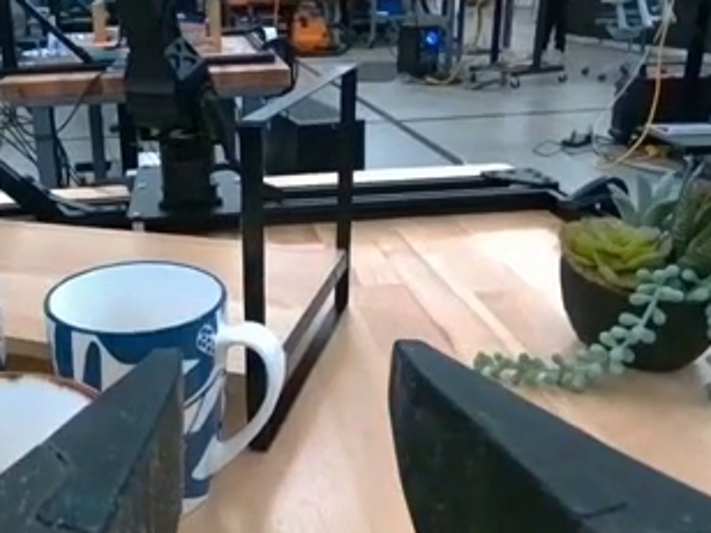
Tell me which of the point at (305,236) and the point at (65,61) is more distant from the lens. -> point at (65,61)
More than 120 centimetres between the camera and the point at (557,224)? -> no
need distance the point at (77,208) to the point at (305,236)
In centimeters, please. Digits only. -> 24.1
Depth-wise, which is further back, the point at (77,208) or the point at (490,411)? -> point at (77,208)
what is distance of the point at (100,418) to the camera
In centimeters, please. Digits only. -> 7.8
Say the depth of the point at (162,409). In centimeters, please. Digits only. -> 8.3
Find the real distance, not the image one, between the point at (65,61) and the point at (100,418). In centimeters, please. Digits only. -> 206.4
